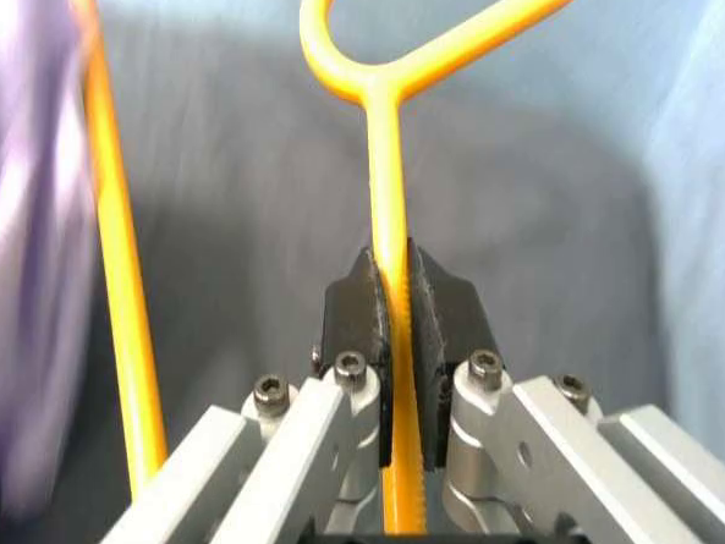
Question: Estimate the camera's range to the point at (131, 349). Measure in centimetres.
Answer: ~13.1 cm.

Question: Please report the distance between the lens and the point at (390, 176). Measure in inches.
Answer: ~5.5 in.

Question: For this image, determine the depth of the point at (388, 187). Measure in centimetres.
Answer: ~13.9 cm.

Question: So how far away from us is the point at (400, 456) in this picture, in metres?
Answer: ~0.120 m.

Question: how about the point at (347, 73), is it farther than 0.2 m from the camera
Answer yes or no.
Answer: No.

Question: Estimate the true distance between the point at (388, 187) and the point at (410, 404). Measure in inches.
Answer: ~2.2 in.

